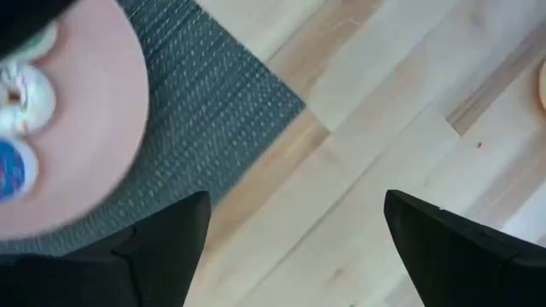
Can you say whether moving the gripper left would take it toward the pink plate at column 86, row 145? Return a boolean. True
Would the cream donut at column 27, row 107 be to the right of the fingers in this picture? Return a boolean. False
Would the gripper fingertips overshoot the pink plate at column 86, row 145 given a forward move of 41 millimetres? Return a boolean. False
